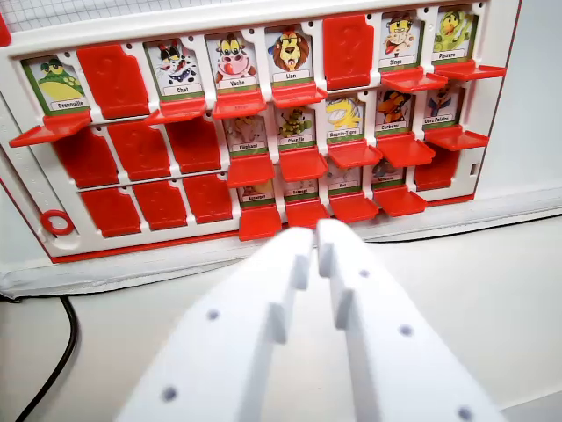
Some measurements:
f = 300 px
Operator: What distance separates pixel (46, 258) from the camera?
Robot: Approximately 224 millimetres.
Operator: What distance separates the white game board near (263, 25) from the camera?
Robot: Approximately 158 millimetres.
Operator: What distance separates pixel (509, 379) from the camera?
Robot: Approximately 209 millimetres.
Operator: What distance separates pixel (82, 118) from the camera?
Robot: Approximately 167 millimetres.
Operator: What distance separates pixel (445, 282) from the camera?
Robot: Approximately 234 millimetres.
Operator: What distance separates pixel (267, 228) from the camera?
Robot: Approximately 200 millimetres.
